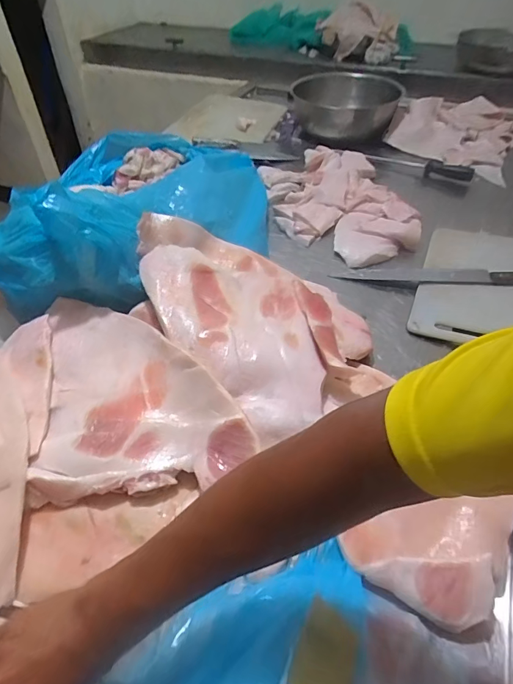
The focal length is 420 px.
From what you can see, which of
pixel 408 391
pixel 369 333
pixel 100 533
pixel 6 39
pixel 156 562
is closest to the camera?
pixel 408 391

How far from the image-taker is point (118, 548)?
46.7 cm

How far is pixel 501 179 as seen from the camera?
3.599ft

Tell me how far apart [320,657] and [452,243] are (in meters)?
0.772

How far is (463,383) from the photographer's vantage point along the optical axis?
0.782 ft

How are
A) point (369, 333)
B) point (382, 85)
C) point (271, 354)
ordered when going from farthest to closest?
point (382, 85) > point (369, 333) > point (271, 354)

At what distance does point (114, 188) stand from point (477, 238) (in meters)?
0.846

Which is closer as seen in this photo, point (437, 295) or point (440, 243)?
point (437, 295)

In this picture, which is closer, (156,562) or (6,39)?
(156,562)

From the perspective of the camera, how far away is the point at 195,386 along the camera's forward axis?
1.774ft

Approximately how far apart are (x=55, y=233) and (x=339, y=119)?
92.2 centimetres

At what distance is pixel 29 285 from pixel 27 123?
2.087 m

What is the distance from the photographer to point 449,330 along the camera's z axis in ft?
2.254

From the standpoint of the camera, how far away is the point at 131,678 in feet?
1.266

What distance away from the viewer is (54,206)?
550 millimetres

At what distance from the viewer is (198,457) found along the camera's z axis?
20.03 inches

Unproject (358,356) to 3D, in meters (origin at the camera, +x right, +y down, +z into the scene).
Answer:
(0.151, 0.021, 0.620)

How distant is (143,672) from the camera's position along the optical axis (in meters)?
0.384

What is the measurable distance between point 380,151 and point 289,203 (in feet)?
1.337

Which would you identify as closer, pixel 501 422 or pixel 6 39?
pixel 501 422

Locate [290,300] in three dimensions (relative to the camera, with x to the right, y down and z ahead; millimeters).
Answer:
(53, -64, 652)

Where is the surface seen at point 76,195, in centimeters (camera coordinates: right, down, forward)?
(-25.8, -20.9, 59.7)

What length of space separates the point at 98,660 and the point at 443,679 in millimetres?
293
